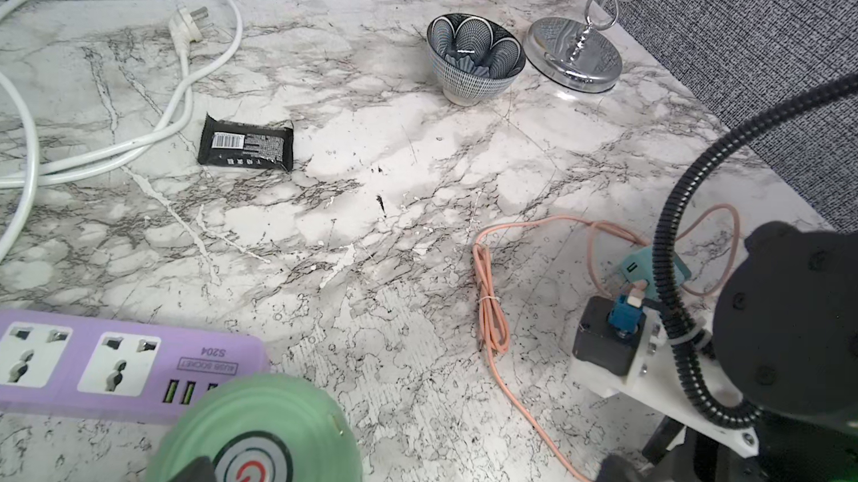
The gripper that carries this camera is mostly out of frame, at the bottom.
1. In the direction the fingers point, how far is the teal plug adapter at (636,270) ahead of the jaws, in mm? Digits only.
247
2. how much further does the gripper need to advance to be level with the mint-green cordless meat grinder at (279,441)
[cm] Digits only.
3.4
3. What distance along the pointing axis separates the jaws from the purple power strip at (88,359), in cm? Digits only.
10.6
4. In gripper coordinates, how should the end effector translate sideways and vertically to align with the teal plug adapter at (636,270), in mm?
right: 217, then down: 81
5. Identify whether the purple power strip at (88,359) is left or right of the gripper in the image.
left
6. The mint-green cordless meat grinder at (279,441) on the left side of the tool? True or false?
True.
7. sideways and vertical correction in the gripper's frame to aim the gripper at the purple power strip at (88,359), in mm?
left: 175, then down: 57
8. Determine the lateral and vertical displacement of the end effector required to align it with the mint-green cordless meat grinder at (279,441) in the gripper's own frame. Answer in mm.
left: 44, then down: 31
